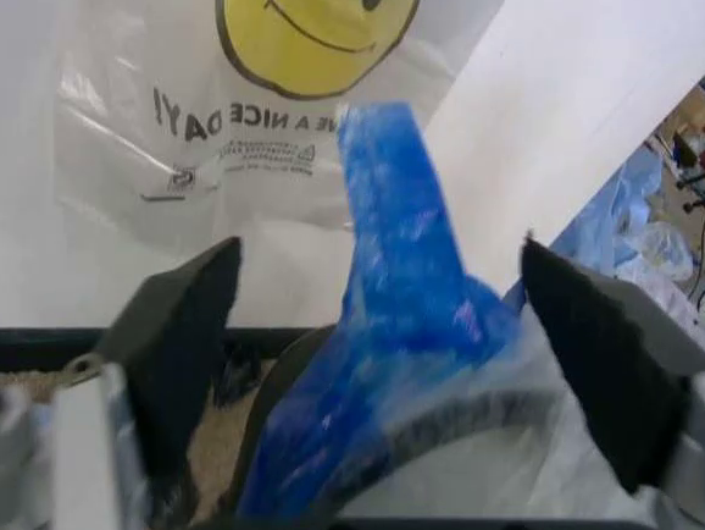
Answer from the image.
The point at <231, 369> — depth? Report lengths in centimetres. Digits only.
51.0
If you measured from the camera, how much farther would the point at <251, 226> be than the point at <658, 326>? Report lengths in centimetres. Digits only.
31.3
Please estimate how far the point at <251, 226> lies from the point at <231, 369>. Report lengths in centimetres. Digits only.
17.8
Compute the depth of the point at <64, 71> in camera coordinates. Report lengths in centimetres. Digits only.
24.6
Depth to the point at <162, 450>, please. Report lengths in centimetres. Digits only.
8.2
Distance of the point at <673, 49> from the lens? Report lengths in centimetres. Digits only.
45.6
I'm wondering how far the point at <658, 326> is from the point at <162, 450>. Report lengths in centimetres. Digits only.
10.7
